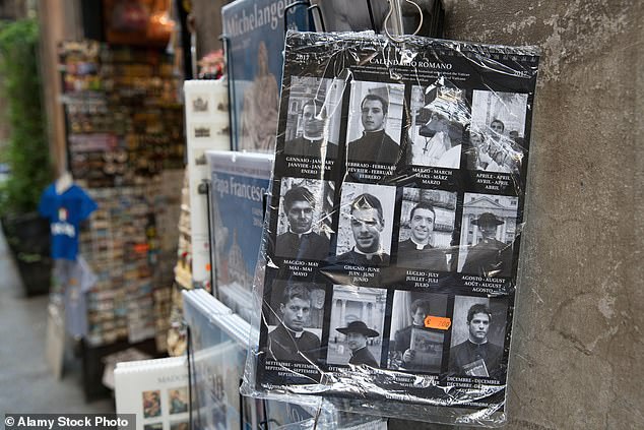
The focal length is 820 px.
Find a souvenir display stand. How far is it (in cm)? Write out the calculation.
Position in the image: (123, 190)
Edges: (99, 391), (120, 47)
Size in pixels = sqrt((120 - 99)^2 + (391 - 47)^2) = 345 px
Real size: about 174.5 cm
Depth = focal length * real size / size in pixels = 820 * 174.5 / 345 = 414.8 cm
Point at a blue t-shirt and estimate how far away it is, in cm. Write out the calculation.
Position in the image: (65, 218)
Edges: (64, 258), (69, 187)
Size in pixels = sqrt((69 - 64)^2 + (258 - 187)^2) = 71 px
Real size: about 33.1 cm
Depth = focal length * real size / size in pixels = 820 * 33.1 / 71 = 382.3 cm
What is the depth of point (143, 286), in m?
4.239
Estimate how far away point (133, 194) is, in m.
4.196
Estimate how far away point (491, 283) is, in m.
1.420
